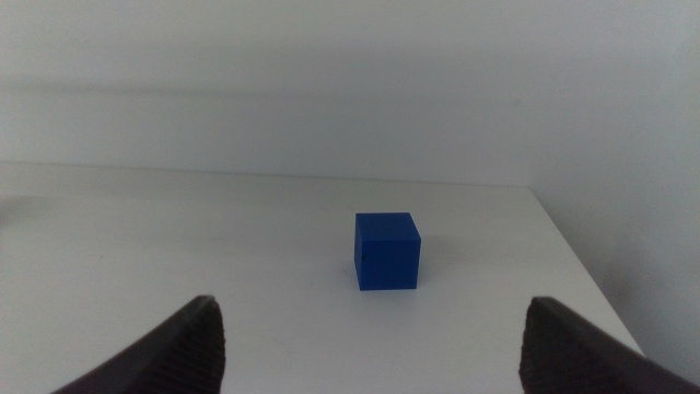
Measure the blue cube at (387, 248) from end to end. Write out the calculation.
True span ≈ 6.8 cm
Endpoints: (387, 212), (387, 289)
Span in pixels = 289 − 212 = 77 px
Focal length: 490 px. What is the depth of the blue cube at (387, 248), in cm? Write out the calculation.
Distance from the camera = focal length × true span ÷ span in pixels = 490 × 6.8 ÷ 77 = 43.3 cm
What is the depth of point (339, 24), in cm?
58.9
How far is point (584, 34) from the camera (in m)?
0.575
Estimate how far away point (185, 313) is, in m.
0.104
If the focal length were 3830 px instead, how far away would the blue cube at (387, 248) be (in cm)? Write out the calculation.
Distance from the camera = focal length × true span ÷ span in pixels = 3830 × 6.8 ÷ 77 = 338.2 cm
